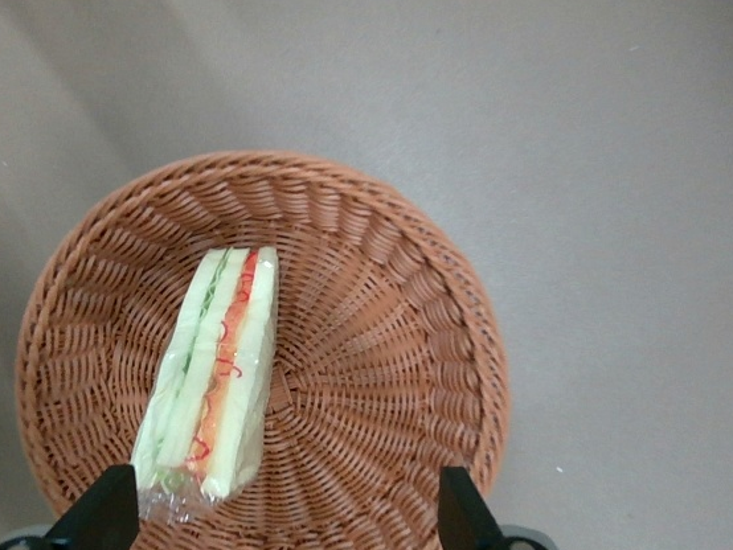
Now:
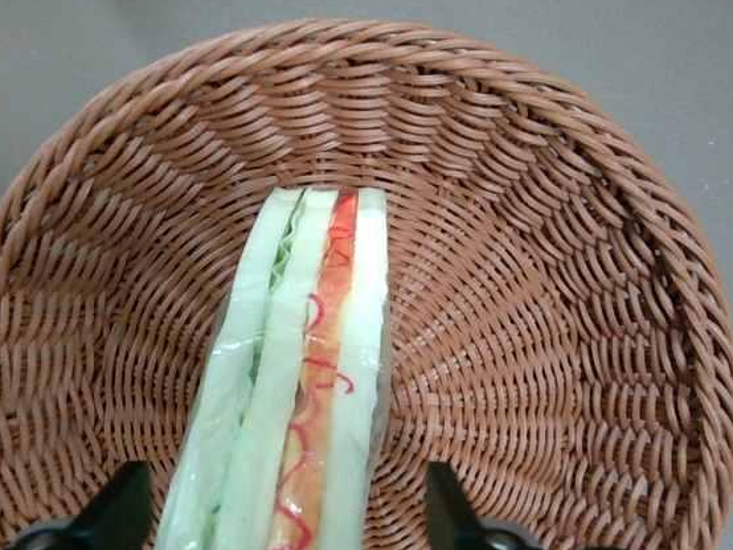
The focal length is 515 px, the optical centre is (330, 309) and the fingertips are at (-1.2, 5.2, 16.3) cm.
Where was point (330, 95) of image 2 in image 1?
[235, 192]
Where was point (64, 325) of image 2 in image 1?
[85, 344]
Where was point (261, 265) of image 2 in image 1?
[195, 303]
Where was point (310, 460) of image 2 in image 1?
[211, 414]
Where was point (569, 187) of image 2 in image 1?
[391, 238]
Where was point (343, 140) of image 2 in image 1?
[253, 213]
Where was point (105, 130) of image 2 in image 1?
[99, 228]
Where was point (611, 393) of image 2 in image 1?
[444, 369]
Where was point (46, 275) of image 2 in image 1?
[72, 314]
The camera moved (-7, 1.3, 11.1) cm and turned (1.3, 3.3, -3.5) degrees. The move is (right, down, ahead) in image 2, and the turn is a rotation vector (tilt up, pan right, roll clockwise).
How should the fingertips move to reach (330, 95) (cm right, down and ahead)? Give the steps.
Match in image 1: (235, 192)
Lens distortion: small
Without the rotation = (235, 192) rotated by (-1.3, -3.3, 3.5) degrees = (212, 196)
Parallax in x = 212 − 330 = -118 px
Pixels from centre = 212 − 330 = -118 px
Depth = (focal length × move right − pixels from centre × move ahead) ÷ parallax = (515 × (-7) − (-118) × 11.1) ÷ (-118) = (-3605 − (-1309.8)) ÷ (-118) = -2295.2 ÷ (-118) = 19.5 cm
Right of the camera = (x − centre x) × depth ÷ focal length = (330 − 330) × 19.5 ÷ 515 = 0.0 cm
Down from the camera = (y − centre y) × depth ÷ focal length = (95 − 309) × 19.5 ÷ 515 = -8.1 cm
Offset = (right, down, depth) − fingertips = (0.0, -8.1, 19.5) − (-1.2, 5.2, 16.3) = (1.2, -13.3, 3.2) cm
Would closing now pinch that exact spot? no
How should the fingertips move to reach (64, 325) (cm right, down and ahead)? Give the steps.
Match in image 1: (85, 344)
Lens distortion: small, but the parallax is too slight for a reliable depth
Depth by eye ≈ 21.4 cm
Right of the camera ≈ -11.2 cm
Down from the camera ≈ 0.7 cm
Offset = (right, down, depth) − fingertips = (-11.2, 0.7, 21.4) − (-1.2, 5.2, 16.3) = (-10.0, -4.5, 5.1) cm
Would closing now pinch that exact spot? no
